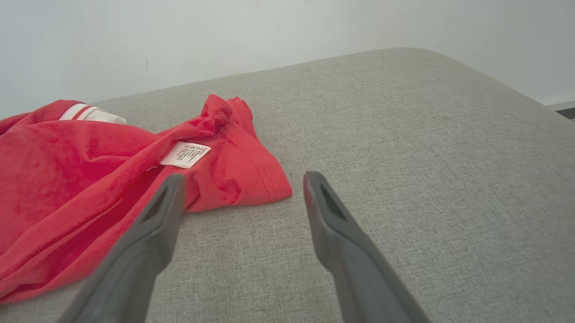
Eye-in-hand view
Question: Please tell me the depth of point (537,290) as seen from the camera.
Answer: Roughly 171 millimetres.

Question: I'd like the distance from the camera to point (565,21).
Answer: Roughly 693 millimetres.

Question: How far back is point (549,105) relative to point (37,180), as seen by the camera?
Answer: Roughly 623 millimetres.

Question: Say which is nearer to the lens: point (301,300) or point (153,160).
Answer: Point (301,300).

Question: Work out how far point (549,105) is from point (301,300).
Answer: Roughly 950 millimetres.

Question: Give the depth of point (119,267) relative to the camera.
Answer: Roughly 65 millimetres.

